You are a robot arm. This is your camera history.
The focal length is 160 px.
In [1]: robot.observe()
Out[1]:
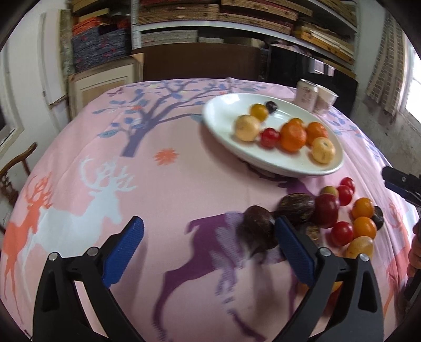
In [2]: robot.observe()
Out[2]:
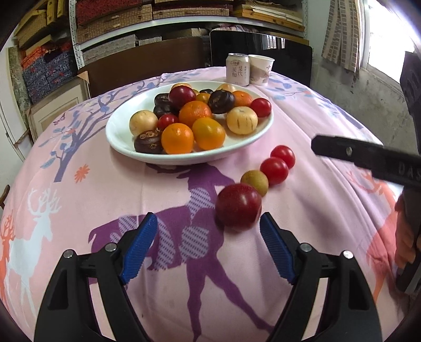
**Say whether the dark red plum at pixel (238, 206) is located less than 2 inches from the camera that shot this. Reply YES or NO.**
NO

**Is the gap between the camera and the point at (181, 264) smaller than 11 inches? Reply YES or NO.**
YES

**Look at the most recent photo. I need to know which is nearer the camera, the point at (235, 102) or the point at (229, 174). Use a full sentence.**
Of the point at (235, 102) and the point at (229, 174), the one in front from the camera's view is the point at (229, 174).

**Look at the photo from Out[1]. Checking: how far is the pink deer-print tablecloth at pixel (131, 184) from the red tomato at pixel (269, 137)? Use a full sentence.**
The segment joining the pink deer-print tablecloth at pixel (131, 184) and the red tomato at pixel (269, 137) has a length of 7.6 inches.

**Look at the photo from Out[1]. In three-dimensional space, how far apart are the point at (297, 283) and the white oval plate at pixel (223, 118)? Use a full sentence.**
A straight line from the point at (297, 283) to the white oval plate at pixel (223, 118) would be 10.5 inches long.

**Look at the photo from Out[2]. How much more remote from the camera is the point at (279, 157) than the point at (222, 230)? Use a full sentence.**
Along the depth axis, the point at (279, 157) lies beyond the point at (222, 230) by 1.3 inches.

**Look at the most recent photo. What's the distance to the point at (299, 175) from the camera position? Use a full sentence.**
The depth of the point at (299, 175) is 6.8 inches.

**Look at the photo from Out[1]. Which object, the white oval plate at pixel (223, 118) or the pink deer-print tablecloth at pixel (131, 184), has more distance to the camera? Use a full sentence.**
Between the white oval plate at pixel (223, 118) and the pink deer-print tablecloth at pixel (131, 184), the greater distance from the camera belongs to the white oval plate.

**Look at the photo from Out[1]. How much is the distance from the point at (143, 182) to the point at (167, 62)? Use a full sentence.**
The point at (143, 182) and the point at (167, 62) sit about 41.5 inches from each other.

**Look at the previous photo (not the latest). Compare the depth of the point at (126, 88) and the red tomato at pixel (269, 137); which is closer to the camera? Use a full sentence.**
Of the point at (126, 88) and the red tomato at pixel (269, 137), nearest the camera position is the red tomato at pixel (269, 137).

